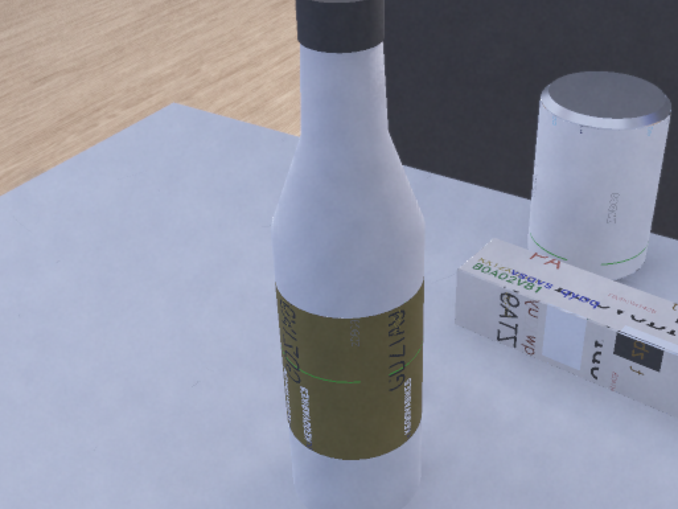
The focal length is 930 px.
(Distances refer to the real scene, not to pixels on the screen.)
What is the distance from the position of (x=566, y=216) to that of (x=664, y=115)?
79mm

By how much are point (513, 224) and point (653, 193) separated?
0.108m

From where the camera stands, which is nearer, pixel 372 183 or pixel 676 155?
pixel 372 183

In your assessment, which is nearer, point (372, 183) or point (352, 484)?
point (372, 183)

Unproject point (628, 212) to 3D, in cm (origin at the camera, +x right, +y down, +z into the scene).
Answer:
(16.7, -2.4, 52.7)

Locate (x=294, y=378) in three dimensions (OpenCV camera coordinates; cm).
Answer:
(-1.8, 5.1, 38.4)

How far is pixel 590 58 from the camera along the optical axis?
0.812 metres

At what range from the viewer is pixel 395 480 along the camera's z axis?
1.338ft

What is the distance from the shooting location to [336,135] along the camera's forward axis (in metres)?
0.325

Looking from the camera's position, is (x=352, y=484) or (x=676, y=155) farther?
(x=676, y=155)

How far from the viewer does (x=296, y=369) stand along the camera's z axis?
379mm

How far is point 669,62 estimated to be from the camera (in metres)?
0.773

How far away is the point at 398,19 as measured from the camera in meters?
0.904

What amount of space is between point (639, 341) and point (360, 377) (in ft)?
0.536

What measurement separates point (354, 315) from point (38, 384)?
0.228 meters

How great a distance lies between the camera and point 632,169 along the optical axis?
20.12 inches

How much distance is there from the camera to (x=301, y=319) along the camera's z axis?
1.180ft
